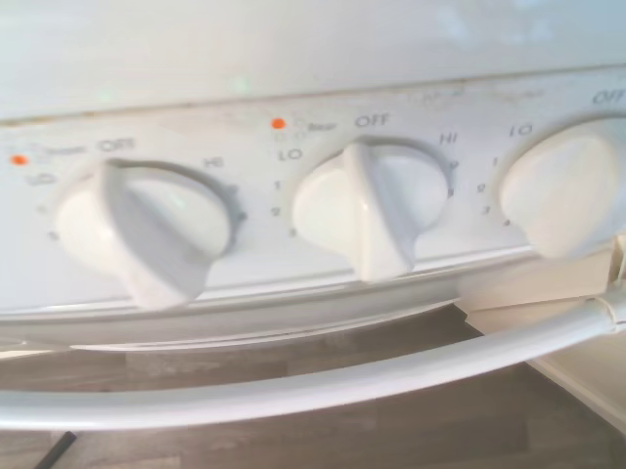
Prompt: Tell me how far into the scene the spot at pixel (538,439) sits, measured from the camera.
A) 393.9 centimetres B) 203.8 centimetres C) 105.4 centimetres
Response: C

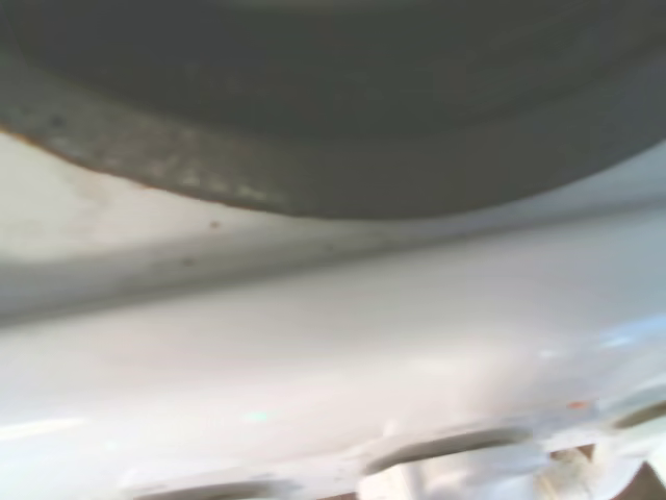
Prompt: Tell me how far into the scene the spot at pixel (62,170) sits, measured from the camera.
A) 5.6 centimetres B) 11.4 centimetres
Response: B

